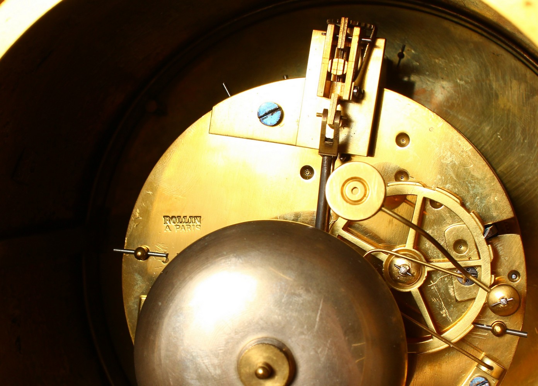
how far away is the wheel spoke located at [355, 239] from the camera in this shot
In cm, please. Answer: Looks like 17.9cm.
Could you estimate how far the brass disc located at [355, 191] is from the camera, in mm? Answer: Somewhere near 155mm.
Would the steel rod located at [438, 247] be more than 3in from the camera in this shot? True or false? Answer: true
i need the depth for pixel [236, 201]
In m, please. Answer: Its depth is about 0.191m.
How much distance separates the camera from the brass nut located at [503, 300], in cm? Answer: The depth is 16.8cm.
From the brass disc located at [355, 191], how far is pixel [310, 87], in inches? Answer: ~1.6in
